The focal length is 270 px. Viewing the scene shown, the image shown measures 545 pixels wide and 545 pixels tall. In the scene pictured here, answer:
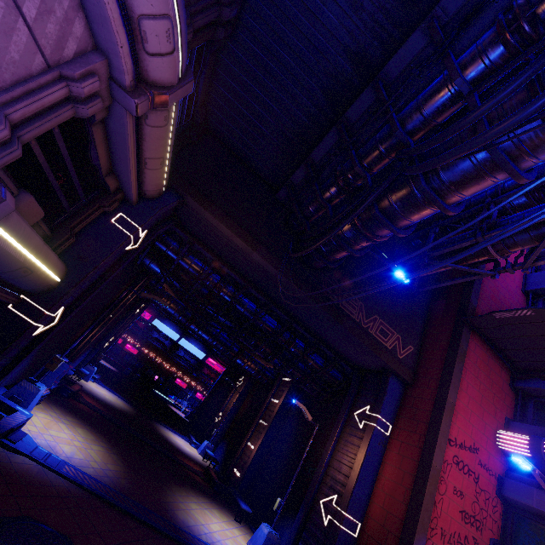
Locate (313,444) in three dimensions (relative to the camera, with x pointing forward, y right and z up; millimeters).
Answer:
(15281, 2316, -9622)

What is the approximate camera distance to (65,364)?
11.4 metres

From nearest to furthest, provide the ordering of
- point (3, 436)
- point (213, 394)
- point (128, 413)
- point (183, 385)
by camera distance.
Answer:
point (3, 436)
point (128, 413)
point (213, 394)
point (183, 385)

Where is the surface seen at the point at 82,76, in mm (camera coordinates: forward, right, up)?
(5027, -3511, 3621)

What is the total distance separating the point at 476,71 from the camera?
544 centimetres

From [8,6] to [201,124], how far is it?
8.03 m

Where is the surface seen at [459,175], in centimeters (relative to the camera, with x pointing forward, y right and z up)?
(621, 426, 220)

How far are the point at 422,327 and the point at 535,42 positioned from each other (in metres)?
12.6

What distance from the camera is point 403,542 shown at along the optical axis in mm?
8977

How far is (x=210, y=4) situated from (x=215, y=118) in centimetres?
478

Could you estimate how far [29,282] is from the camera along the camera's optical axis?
7.14 meters

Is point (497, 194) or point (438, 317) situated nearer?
point (497, 194)

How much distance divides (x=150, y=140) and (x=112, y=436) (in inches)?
563

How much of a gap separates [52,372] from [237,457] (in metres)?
13.7

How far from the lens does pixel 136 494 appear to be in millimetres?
9930

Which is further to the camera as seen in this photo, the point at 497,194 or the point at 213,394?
the point at 213,394

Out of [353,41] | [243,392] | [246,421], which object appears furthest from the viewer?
[243,392]

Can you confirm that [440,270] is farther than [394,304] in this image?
No

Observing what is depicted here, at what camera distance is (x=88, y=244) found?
9109mm

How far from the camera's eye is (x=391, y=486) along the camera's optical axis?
34.9 ft

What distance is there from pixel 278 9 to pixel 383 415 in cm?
1524

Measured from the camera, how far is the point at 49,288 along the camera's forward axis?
322 inches

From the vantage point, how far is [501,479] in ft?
36.8
